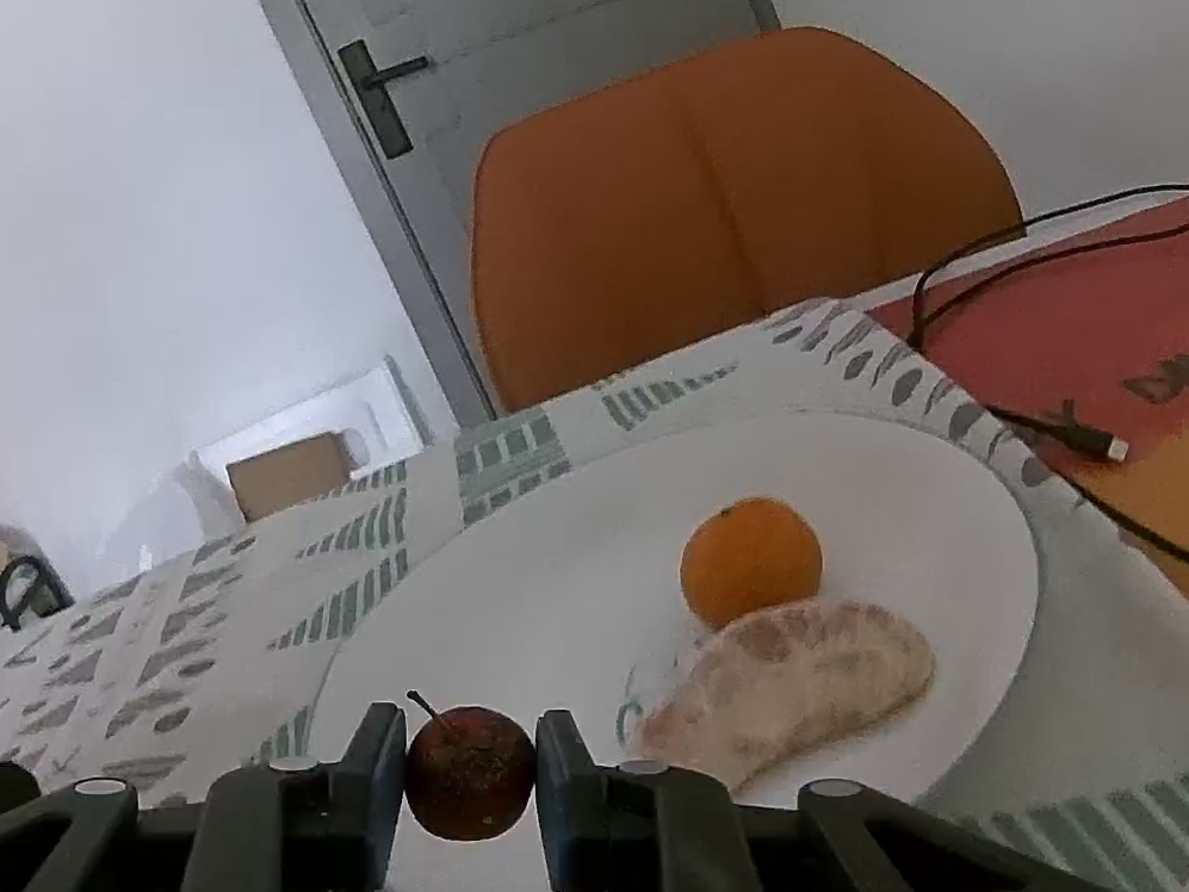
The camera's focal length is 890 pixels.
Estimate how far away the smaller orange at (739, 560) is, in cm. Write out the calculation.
Physical span ≈ 4.2 cm
Edges: (681, 582), (815, 534)
Span in pixels = √((815 − 681)² + (582 − 534)²) = 142 px
Distance = focal length × physical span ÷ span in pixels = 890 × 4.2 ÷ 142 = 26.3 cm
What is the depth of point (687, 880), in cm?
7.2
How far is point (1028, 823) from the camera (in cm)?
16.3
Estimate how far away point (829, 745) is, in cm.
20.5
